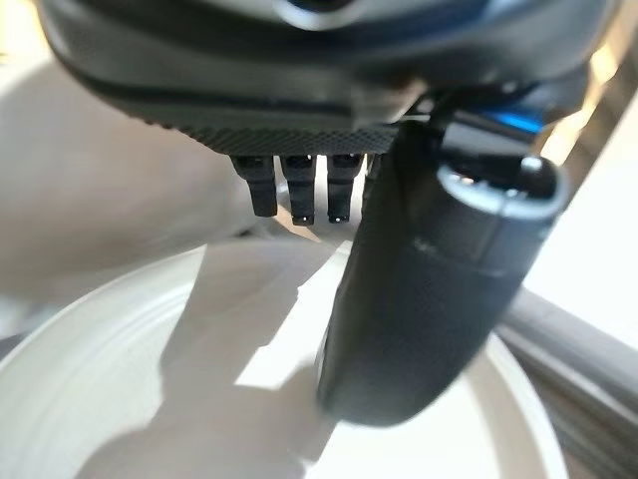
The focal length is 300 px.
The vector from the surface at (41, 410) to the surface at (156, 362) has a length of 1.8 inches.
The distance from the camera to the surface at (156, 362) is 6.3 inches.
The surface at (392, 251) appears at a camera distance of 2.4 inches.
The surface at (471, 422) and the surface at (392, 251) sit about 5.1 inches from each other.
The distance from the surface at (381, 240) to the surface at (391, 349) is 1.0 inches.
The difference in camera distance, the surface at (471, 422) minus the surface at (381, 240), is 3.3 inches.
